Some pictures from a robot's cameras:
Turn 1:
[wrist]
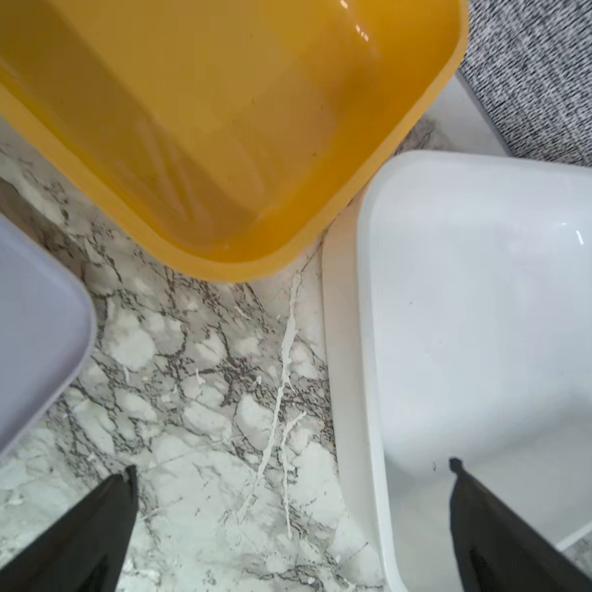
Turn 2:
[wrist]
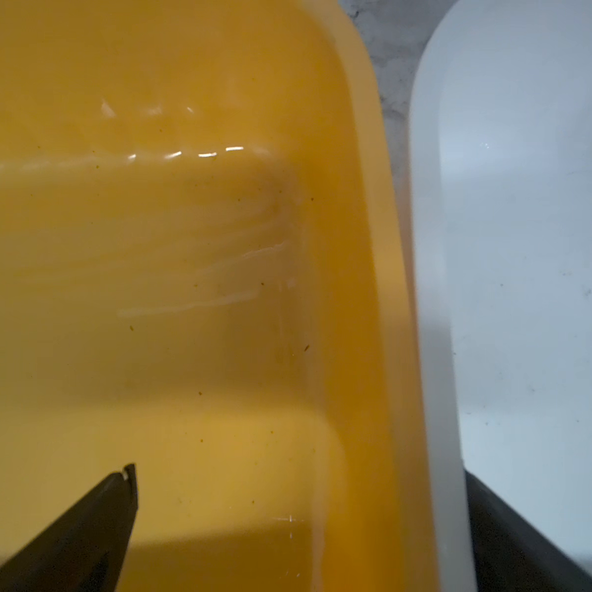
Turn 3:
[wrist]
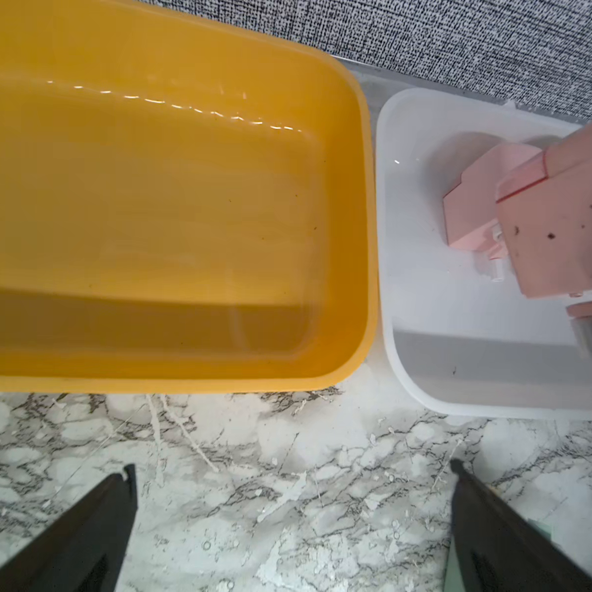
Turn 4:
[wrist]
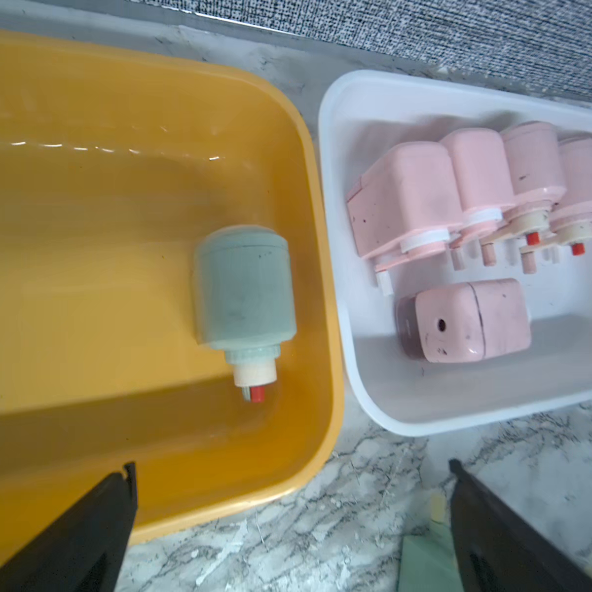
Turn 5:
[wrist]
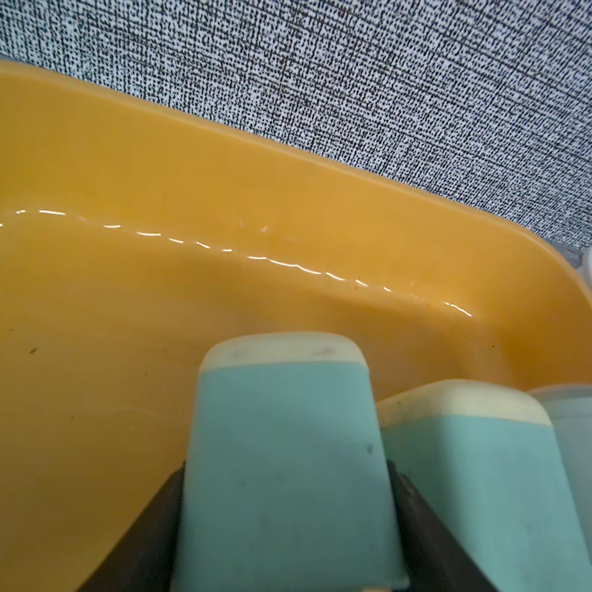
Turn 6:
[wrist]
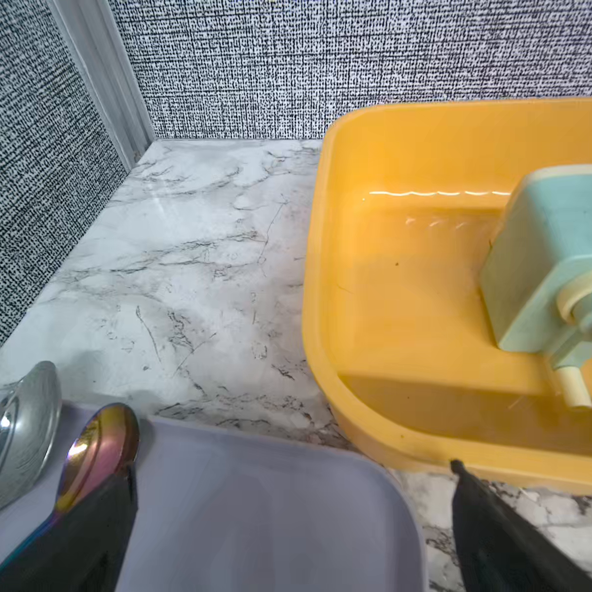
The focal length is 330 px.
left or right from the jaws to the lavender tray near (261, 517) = left
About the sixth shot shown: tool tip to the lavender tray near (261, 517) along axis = 0.031 metres
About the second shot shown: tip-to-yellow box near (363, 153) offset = right: 0.021 metres / up: 0.082 metres / forward: 0.030 metres
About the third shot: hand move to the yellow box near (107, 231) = left: 0.137 metres / up: 0.018 metres / forward: 0.190 metres
